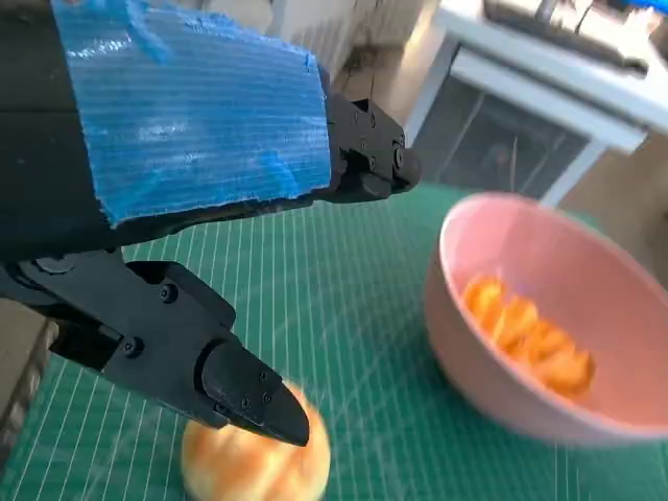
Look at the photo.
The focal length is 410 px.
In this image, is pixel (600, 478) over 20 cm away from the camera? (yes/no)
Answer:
yes
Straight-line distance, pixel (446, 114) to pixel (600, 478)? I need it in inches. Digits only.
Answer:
40.8
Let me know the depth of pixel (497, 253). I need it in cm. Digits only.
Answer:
35.0
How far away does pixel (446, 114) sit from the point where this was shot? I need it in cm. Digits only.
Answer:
115.6
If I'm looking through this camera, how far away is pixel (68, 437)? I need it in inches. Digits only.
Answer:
8.4
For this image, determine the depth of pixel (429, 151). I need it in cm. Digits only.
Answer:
124.0
